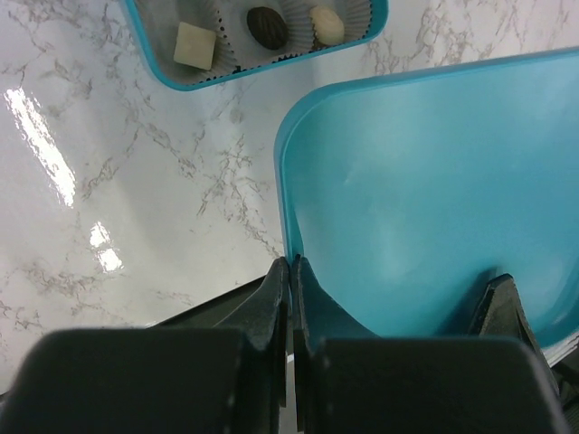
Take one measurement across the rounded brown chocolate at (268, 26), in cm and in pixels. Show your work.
True span ≈ 2.6 cm
Edges: (253, 35), (282, 19)
Apparent span = sqrt((282 - 253)^2 + (35 - 19)^2) = 33 px
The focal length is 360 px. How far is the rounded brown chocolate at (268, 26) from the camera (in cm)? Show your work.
Depth = focal length * true span / apparent span = 360 * 2.6 / 33 = 28.4 cm
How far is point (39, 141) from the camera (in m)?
0.253
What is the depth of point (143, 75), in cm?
26.6
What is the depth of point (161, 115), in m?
0.282
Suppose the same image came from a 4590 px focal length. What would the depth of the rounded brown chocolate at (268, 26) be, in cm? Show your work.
Depth = focal length * true span / apparent span = 4590 * 2.6 / 33 = 361.6 cm
